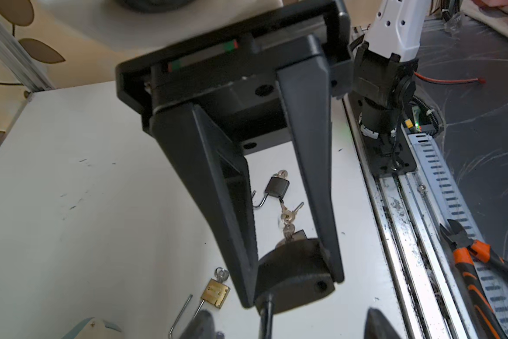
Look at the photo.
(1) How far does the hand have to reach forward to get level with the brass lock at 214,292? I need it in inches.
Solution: 8.1 inches.
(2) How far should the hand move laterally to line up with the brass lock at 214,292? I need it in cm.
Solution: 9.5 centimeters to the left.
